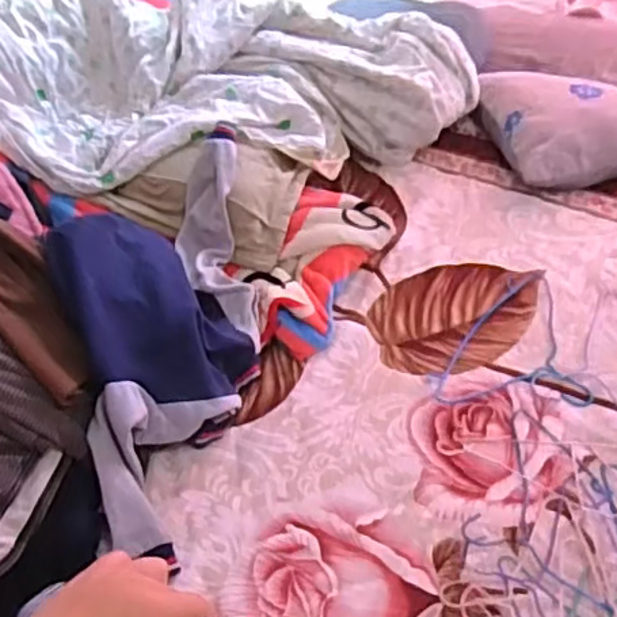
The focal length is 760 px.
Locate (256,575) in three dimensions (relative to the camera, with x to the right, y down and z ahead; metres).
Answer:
(-0.074, 0.384, 1.048)

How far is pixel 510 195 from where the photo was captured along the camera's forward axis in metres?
1.701

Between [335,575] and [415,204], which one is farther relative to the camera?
[415,204]

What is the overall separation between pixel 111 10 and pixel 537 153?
99.4cm

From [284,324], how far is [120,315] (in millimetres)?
308

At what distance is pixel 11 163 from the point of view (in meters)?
1.509

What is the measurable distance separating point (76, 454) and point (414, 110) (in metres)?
1.040

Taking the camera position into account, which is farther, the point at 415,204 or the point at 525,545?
the point at 415,204

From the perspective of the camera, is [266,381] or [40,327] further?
[266,381]

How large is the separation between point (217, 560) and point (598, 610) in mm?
536

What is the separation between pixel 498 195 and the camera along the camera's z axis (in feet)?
5.562

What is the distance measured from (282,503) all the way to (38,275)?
514 millimetres

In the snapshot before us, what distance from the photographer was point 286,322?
52.85 inches

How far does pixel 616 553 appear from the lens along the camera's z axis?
1115 millimetres

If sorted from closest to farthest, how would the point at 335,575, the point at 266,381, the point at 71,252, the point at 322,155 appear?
the point at 335,575 < the point at 71,252 < the point at 266,381 < the point at 322,155

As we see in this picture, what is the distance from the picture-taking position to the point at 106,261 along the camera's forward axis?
1.195 m

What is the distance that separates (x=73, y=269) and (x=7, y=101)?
2.138 ft

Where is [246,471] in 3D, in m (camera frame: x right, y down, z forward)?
(-0.100, 0.259, 1.175)

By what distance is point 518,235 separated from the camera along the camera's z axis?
1.614 m

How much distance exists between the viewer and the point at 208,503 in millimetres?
1137

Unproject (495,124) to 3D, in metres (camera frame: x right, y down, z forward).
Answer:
(0.408, -0.400, 1.786)

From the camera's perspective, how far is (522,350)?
1389 mm

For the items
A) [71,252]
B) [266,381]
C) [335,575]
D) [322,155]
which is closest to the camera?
[335,575]
